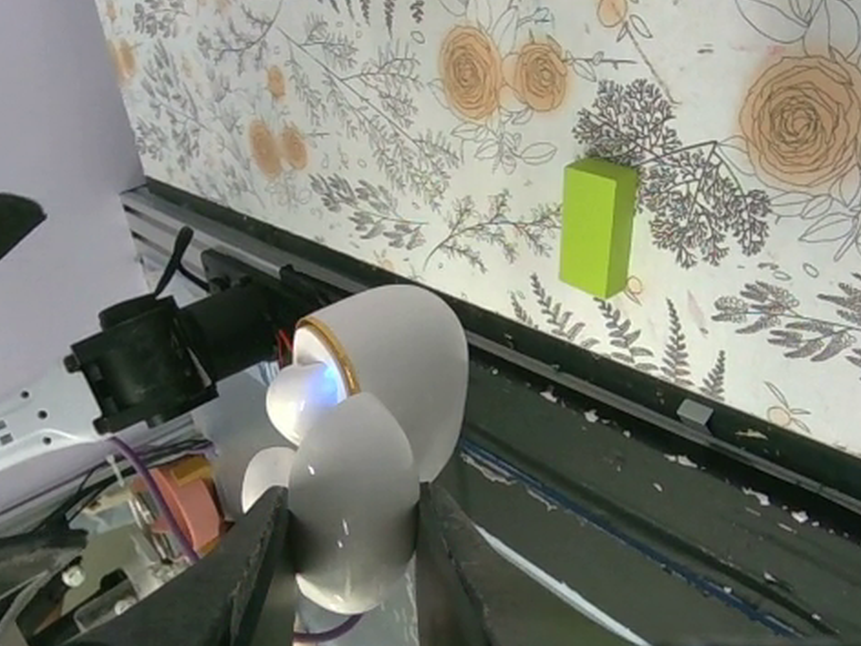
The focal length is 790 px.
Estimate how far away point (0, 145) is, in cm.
75.2
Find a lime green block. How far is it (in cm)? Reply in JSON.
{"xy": [601, 183], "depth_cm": 29.1}
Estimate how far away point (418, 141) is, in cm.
38.8
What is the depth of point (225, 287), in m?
0.651
